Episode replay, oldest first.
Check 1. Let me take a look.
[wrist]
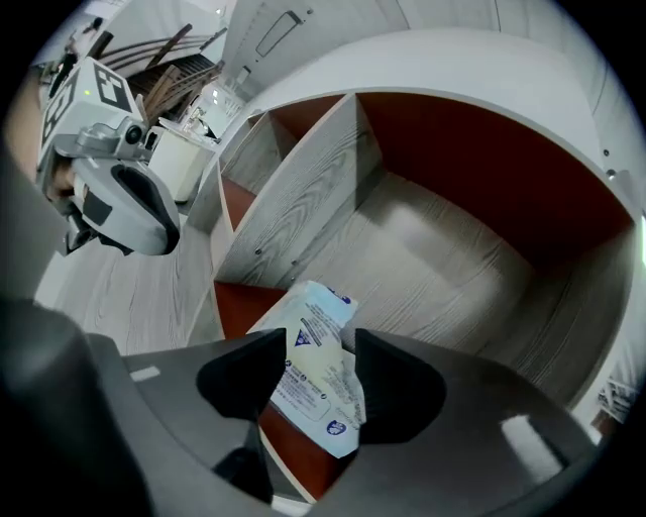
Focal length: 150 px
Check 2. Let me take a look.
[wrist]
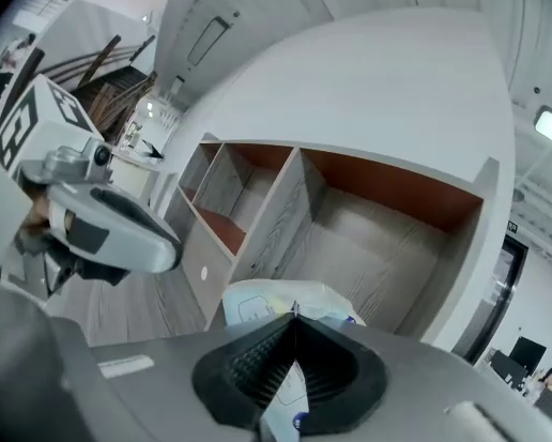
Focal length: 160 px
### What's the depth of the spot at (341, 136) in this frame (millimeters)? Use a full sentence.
The distance between the lens and the spot at (341, 136) is 358 mm.

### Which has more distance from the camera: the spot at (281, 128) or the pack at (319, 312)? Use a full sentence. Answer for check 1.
Checking the pack at (319, 312) against the spot at (281, 128), the farther from the camera turns out to be the spot at (281, 128).

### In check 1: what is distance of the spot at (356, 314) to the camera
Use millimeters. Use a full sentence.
Looking through the camera, the spot at (356, 314) is about 189 mm away.

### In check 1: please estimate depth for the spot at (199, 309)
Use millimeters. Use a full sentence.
The camera sees the spot at (199, 309) at a depth of 180 mm.

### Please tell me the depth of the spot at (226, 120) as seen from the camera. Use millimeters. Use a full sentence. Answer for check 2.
Measured from the camera, the spot at (226, 120) is 972 mm away.

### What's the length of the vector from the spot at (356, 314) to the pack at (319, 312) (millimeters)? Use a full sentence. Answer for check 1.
A straight line from the spot at (356, 314) to the pack at (319, 312) would be 97 mm long.

